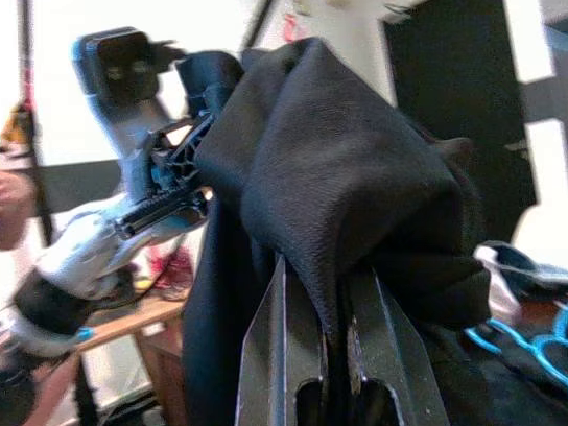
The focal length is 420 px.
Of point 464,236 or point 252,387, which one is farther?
point 464,236

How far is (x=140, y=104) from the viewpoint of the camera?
29.3 centimetres

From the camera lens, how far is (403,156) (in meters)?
0.093

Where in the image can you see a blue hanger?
(567, 351)

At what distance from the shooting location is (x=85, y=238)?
1.071 ft

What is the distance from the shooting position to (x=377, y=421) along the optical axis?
0.214ft

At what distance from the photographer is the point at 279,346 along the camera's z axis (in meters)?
0.068

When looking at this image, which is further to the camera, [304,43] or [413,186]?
[304,43]

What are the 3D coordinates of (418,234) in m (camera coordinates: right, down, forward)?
(0.031, 0.005, 0.099)

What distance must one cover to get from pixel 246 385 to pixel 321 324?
0.016 m

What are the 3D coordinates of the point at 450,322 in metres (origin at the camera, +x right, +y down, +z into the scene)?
(0.041, 0.027, 0.105)

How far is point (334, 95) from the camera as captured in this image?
0.103 meters

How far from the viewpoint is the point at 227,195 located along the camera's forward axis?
0.402 ft

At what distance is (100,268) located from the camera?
335mm

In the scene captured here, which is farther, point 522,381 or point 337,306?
point 522,381

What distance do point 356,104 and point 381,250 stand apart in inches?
1.41

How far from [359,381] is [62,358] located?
36.7 centimetres

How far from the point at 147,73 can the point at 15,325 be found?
0.220 metres
